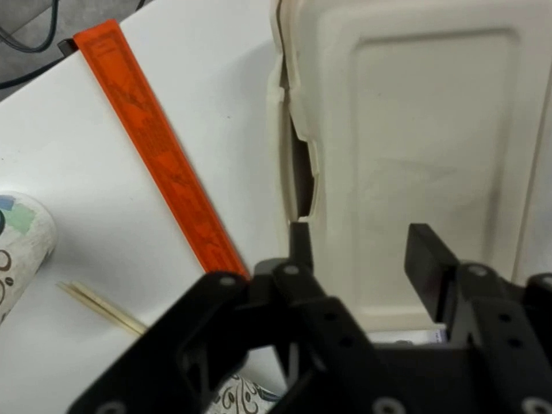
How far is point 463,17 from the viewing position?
0.179 meters

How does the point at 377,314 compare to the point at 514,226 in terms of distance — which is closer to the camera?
the point at 514,226

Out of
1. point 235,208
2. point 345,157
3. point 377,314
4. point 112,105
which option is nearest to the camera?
point 345,157

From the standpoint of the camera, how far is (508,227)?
0.732 ft

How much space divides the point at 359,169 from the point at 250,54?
0.366 ft

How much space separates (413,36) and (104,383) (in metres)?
0.176

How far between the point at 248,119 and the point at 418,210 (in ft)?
0.430

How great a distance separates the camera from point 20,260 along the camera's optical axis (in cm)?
28.2

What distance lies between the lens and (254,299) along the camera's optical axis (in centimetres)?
12.0

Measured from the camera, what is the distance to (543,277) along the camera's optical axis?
0.120 metres

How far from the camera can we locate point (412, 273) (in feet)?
0.528

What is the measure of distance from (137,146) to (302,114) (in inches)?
5.21

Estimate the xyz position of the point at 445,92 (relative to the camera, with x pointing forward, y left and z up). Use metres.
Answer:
(0.196, -0.079, 0.053)

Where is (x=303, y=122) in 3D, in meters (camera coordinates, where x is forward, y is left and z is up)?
(0.227, -0.015, 0.045)

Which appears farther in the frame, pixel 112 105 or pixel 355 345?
pixel 112 105

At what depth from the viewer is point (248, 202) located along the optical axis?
317 mm

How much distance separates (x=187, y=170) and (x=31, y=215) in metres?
0.120

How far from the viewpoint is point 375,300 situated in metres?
0.248

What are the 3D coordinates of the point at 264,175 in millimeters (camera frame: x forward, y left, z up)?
(307, 9, 23)

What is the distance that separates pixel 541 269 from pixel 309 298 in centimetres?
29.8

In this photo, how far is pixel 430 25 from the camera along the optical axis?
7.14 inches

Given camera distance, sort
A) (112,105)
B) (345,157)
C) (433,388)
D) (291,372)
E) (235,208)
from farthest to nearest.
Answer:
(235,208) → (112,105) → (345,157) → (291,372) → (433,388)

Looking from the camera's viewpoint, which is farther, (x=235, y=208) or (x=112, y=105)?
(x=235, y=208)
